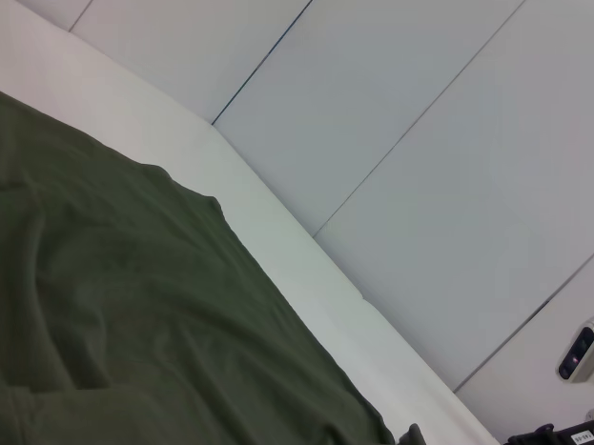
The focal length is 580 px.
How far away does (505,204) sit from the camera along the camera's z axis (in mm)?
951

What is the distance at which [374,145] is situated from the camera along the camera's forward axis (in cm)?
109.4

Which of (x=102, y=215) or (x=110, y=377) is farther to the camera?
(x=102, y=215)

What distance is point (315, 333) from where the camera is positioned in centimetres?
64.1

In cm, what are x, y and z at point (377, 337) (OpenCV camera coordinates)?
(11.3, 16.4, 82.6)

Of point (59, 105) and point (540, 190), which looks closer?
point (59, 105)

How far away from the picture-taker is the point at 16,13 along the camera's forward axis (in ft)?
2.751

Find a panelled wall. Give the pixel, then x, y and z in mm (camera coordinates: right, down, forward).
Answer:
(419, 136), at (221, -155, 1053)

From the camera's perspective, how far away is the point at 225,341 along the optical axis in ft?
1.474

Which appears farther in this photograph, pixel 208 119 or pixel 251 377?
pixel 208 119

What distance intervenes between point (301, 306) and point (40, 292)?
395 millimetres

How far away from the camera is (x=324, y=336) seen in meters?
0.657

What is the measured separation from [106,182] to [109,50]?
0.587 metres

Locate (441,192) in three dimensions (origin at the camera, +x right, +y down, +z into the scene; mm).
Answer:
(250, -51, 1009)

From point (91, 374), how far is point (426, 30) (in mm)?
962

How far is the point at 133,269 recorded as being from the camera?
1.438ft

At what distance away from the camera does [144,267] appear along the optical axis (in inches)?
17.86

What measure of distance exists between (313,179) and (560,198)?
44.4 cm
